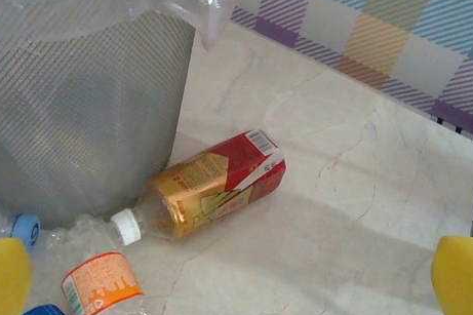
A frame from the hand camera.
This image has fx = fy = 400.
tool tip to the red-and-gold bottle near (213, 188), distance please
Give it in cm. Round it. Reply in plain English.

The distance from the fingertips to the red-and-gold bottle near (213, 188) is 30 centimetres.

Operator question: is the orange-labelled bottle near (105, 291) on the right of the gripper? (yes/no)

no

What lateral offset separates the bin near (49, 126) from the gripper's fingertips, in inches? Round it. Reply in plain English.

The lateral move that lines the hand up with the bin near (49, 126) is 5 inches left.

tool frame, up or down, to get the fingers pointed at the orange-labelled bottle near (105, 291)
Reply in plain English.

To aim directly at the orange-labelled bottle near (105, 291), the end effector must shift, in its own frame, down.

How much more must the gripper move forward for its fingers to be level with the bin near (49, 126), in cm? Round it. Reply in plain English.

The forward offset of the bin near (49, 126) from the gripper's fingertips along the gripper's axis is 19 centimetres.

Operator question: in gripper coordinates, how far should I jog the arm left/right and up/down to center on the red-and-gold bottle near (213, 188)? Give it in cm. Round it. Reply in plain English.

To center the red-and-gold bottle near (213, 188) on the tool axis, the gripper moves 1 centimetre left and 17 centimetres down.

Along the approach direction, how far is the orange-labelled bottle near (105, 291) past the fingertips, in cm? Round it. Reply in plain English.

Measured along the approach axis, the fingertips are short of the orange-labelled bottle near (105, 291) by 14 centimetres.

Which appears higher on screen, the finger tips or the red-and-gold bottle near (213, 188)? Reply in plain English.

The red-and-gold bottle near (213, 188) is higher in the photo.

